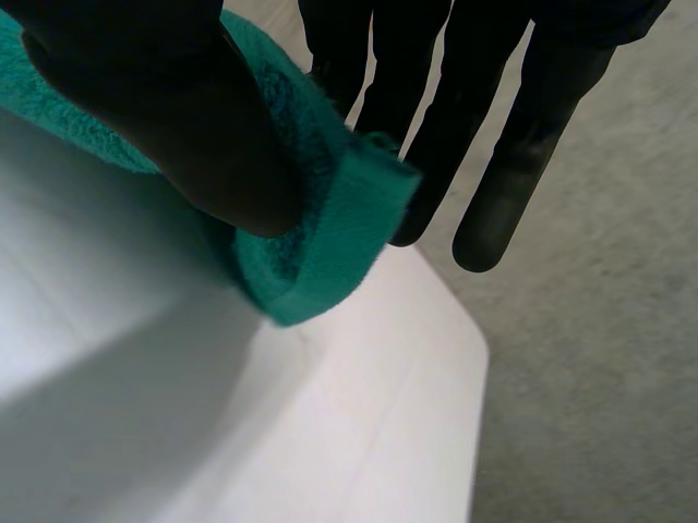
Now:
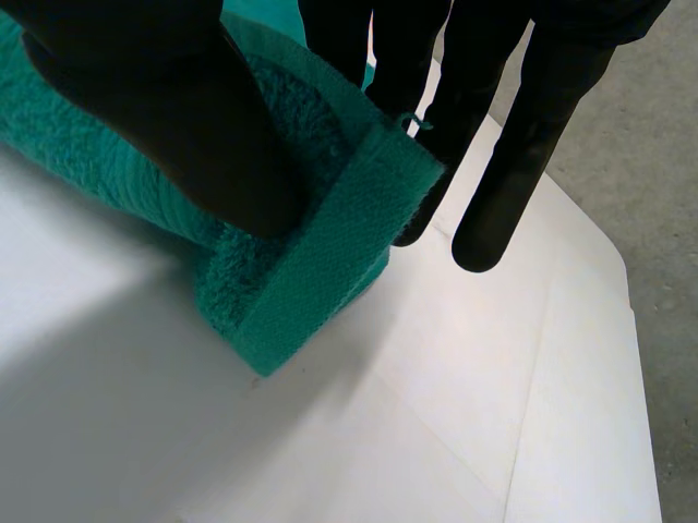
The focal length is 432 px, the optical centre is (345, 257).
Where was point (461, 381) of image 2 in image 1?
[284, 483]
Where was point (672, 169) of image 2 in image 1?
[526, 275]
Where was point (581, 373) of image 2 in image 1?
[411, 465]
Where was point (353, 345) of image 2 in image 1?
[181, 454]
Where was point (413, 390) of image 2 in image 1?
[233, 494]
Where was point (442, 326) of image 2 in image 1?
[277, 429]
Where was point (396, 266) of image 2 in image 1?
[245, 372]
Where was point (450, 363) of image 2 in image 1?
[277, 465]
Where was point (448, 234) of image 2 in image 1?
[307, 336]
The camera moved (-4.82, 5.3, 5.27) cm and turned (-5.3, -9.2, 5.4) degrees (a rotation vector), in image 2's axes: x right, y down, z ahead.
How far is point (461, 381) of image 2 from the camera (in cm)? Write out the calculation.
Match in image 1: (284, 483)
Lens distortion: small
With the camera's turn undone = (284, 483) rotated by (5.3, 9.2, -5.4) degrees = (373, 434)
Parallax in x = 373 - 461 = -88 px
Pixels from centre = 373 - 345 = 28 px
Depth = (focal length × move right - pixels from centre × move ahead) / parallax = (432 × (-4.82) - 28 × 5.27) / (-88) = (-2082.24 - 147.56) / (-88) = -2229.8 / (-88) = 25.3 cm
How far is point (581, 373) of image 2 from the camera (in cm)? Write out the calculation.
Match in image 1: (411, 465)
Lens distortion: small
With the camera's turn undone = (411, 465) rotated by (5.3, 9.2, -5.4) degrees = (498, 415)
Parallax in x = 498 - 581 = -83 px
Pixels from centre = 498 - 345 = 153 px
Depth = (focal length × move right - pixels from centre × move ahead) / parallax = (432 × (-4.82) - 153 × 5.27) / (-83) = (-2082.24 - 806.31) / (-83) = -2888.55 / (-83) = 34.8 cm
